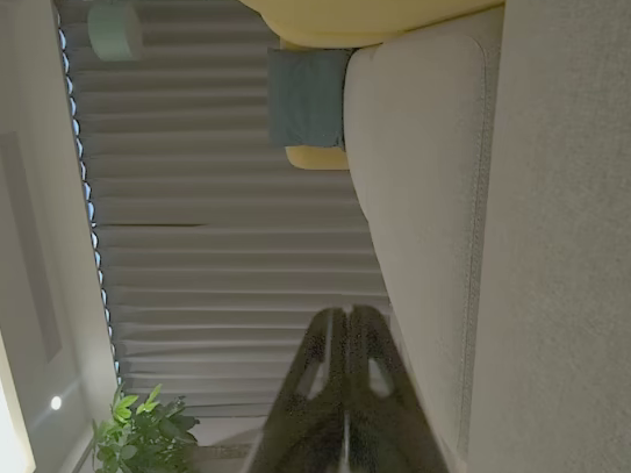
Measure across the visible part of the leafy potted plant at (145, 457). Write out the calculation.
Actual size ≈ 56.0 cm
Endpoints: (98, 460), (191, 456)
Apparent size = √((191 - 98)² + (460 - 456)²) = 93 px
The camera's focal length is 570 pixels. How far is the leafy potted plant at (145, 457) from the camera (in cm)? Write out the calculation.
Depth = focal length × actual size / apparent size = 570 × 56.0 / 93 = 343.2 cm
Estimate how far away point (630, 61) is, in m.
0.21
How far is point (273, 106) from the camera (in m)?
2.80
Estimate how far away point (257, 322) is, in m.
4.17
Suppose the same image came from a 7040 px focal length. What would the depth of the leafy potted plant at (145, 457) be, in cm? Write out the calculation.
Depth = focal length × actual size / apparent size = 7040 × 56.0 / 93 = 4239.1 cm
